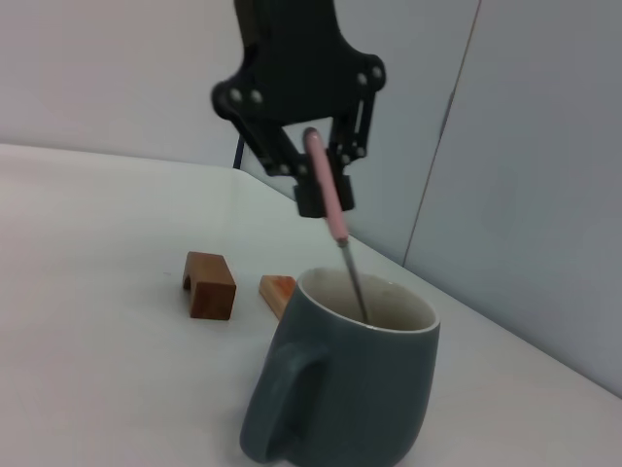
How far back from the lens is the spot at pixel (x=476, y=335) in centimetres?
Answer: 53.0 centimeters.
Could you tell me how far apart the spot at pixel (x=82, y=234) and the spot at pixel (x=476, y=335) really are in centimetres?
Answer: 36.3 centimeters.
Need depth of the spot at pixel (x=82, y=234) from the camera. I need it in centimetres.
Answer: 52.5 centimeters.
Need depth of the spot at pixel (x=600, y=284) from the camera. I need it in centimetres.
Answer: 49.6 centimeters.
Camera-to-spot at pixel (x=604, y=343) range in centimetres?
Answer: 49.3 centimeters.
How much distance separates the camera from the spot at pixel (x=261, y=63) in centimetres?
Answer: 26.9 centimeters.
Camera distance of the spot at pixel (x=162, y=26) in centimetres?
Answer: 81.8 centimeters.
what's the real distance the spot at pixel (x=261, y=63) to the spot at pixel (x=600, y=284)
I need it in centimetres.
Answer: 36.6 centimeters.
